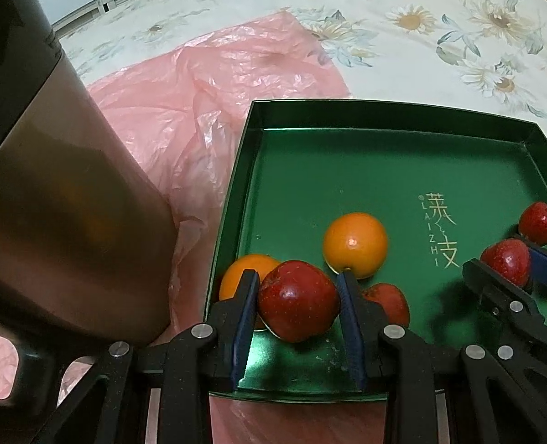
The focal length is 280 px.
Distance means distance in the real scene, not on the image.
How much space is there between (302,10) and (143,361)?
57.5cm

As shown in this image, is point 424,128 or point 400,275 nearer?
point 400,275

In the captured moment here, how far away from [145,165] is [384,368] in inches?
9.80

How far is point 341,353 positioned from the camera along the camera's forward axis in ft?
0.466

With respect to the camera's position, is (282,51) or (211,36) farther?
(211,36)

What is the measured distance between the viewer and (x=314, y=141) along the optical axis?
230 mm

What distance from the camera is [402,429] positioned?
0.134 feet

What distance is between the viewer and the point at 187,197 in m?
0.197

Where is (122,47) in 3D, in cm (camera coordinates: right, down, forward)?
(-33.6, -36.8, 45.4)

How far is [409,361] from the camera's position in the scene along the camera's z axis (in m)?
0.060

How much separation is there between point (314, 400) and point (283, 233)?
108 millimetres

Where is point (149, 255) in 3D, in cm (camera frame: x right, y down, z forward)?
(-7.0, 1.9, 14.6)

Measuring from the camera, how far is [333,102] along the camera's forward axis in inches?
8.47

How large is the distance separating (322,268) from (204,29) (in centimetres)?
49.7

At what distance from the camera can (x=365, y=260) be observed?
0.463 feet

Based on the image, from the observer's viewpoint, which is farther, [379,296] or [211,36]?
[211,36]

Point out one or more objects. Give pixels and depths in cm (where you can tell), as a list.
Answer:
- red apple (299, 302): 9.7 cm
- green tray (536, 153)

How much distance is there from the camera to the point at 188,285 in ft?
0.502
